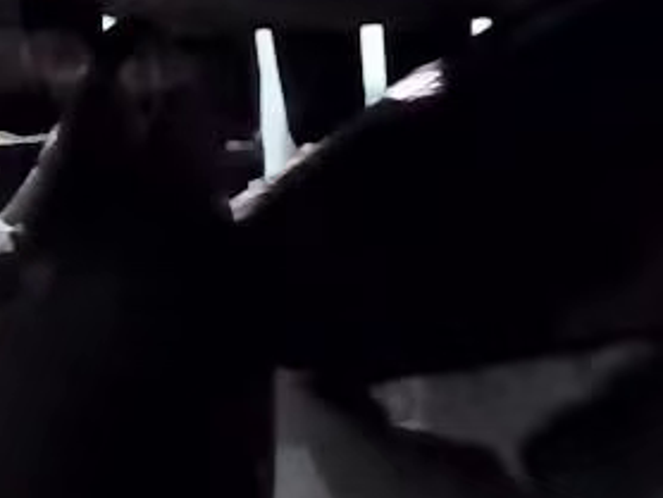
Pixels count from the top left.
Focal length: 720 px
### Estimate how far from the lens the spot at [60, 325] is. Answer in millimeters.
approx. 67 millimeters

### Tell me if the spot at [397, 482] is nearer to the camera than 100 millimeters.
yes

### depth from camera for the spot at [32, 36]
Answer in millimeters.
approx. 66 millimeters

### How long would a straight line from the spot at [60, 444] to the spot at [125, 8] be (millimeters)?
approx. 43 millimeters

### Give an estimate of the distance between the spot at [397, 482] and the spot at [60, 325]. Answer in millimeters.
approx. 36 millimeters

### What's the distance from my viewpoint to the spot at [5, 3] (millimeters)?
approx. 64 millimeters

### Tell me the distance between the camera and the spot at [420, 77]. Answer in millimeters.
approx. 66 millimeters

### Quick one: depth of the spot at [60, 444] (millimeters)?
approx. 71 millimeters

